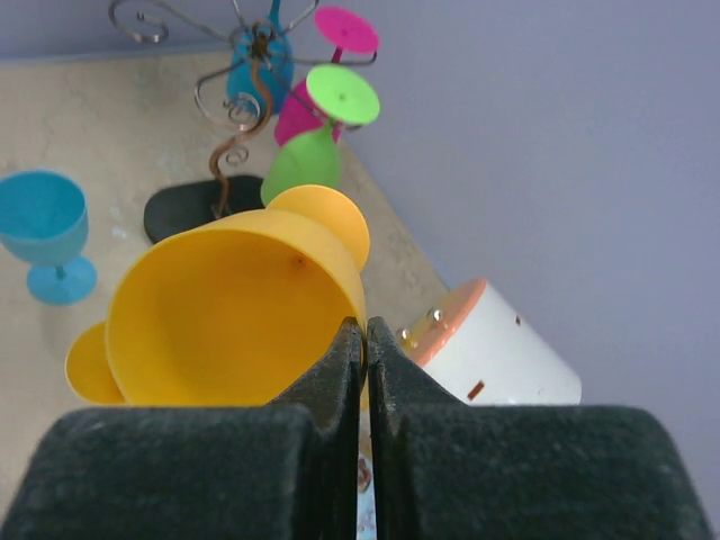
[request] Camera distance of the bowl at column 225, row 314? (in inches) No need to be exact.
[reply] ~7 inches
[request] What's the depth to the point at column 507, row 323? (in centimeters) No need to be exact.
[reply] ~50 centimeters
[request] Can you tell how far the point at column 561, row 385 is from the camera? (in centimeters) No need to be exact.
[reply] ~49 centimeters
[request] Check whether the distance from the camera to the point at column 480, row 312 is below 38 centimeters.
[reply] no
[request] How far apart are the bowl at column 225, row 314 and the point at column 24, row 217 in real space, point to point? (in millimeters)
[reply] ~420 millimeters
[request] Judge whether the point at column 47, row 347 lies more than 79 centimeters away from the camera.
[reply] no
